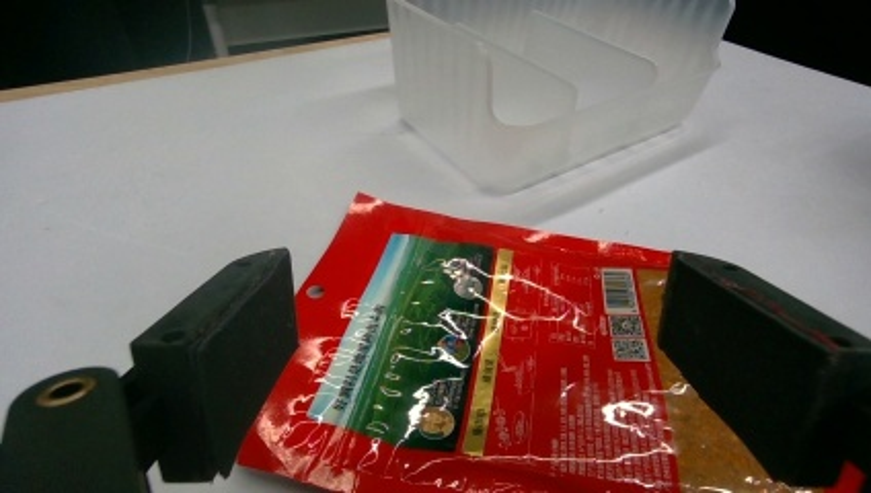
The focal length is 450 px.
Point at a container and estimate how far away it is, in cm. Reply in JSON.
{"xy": [543, 83], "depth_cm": 27.7}
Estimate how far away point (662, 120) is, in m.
0.335
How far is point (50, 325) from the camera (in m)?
0.196
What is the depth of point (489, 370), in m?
0.187
